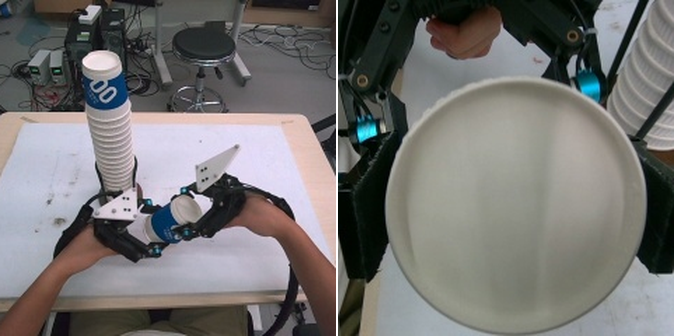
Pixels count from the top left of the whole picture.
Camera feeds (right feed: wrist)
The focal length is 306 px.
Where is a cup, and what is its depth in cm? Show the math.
Position in the image: (514, 203)
Endpoints: (386, 205), (645, 205)
Size in the image = 645 − 386 = 259 px
True size ≈ 6.7 cm
Depth = focal length × true size ÷ size in the image = 306 × 6.7 ÷ 259 = 7.9 cm
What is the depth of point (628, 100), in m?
0.238
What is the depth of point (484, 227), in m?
0.082
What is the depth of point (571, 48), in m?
0.135
